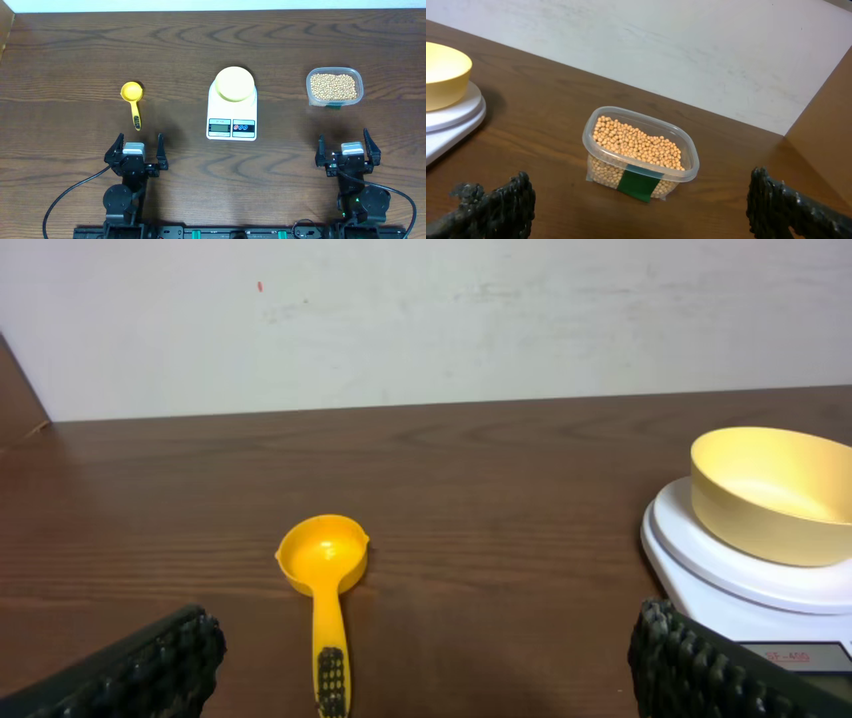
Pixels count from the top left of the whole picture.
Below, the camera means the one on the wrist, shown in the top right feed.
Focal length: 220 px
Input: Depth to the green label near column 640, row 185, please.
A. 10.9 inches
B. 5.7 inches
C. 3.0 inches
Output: A.
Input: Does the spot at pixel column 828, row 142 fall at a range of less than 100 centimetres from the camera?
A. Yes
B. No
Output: A.
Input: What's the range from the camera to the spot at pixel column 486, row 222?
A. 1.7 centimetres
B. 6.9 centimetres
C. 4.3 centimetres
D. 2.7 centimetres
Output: B.
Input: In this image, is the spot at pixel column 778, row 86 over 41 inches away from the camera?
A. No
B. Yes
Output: A.
